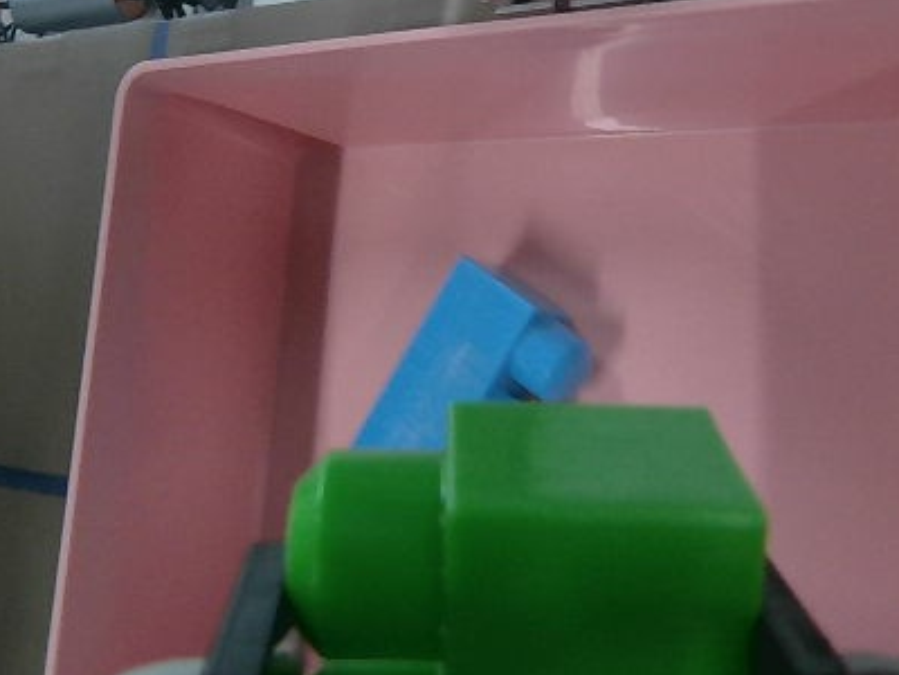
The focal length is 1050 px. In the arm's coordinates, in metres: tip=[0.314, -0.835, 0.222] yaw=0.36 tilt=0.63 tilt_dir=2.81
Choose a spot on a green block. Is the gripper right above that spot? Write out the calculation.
Green block: pixel (533, 579)
Spot straight below the gripper: (501, 592)
Error right in the picture ≈ 0.025 m
Error up in the picture ≈ 0.004 m
Picture right, in the arm's axes = (cos(yaw), sin(yaw)) = (cos(0.36), sin(0.36)) = (0.936, 0.352)
Picture up, in the arm's axes = (-sin(yaw), cos(yaw)) = (-0.352, 0.936)
Move = error right * picture right + error up * picture up = 0.025 * (0.936, 0.352) + 0.004 * (-0.352, 0.936) = (0.022, 0.013) m
Goal = tip + move = (0.314, -0.835) + (0.022, 0.013) = (0.336, -0.822) m
Distance to move = sqrt(0.022^2 + 0.013^2) = 0.026 m
Lined up (within 0.02 m)? 0.026 >= 0.02, so no
